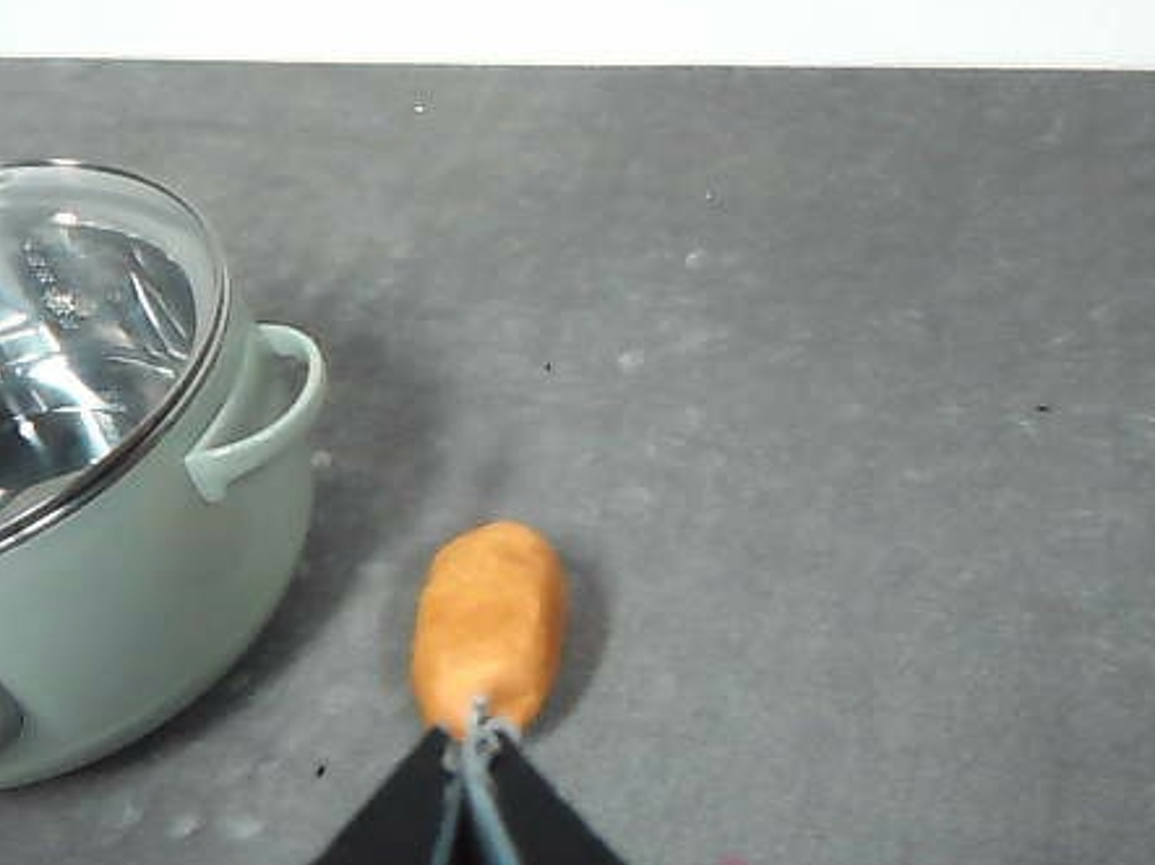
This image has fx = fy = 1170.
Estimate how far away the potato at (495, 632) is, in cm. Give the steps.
True span ≈ 5.6 cm
Edge pixels: (414, 622), (564, 641)
Span in pixels = √((564 − 414)² + (641 − 622)²) = 151 px
Depth = focal length × true span / span in pixels = 1170 × 5.6 / 151 = 43.4 cm
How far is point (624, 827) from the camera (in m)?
0.418
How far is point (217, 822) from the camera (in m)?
0.444
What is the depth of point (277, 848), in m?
0.433
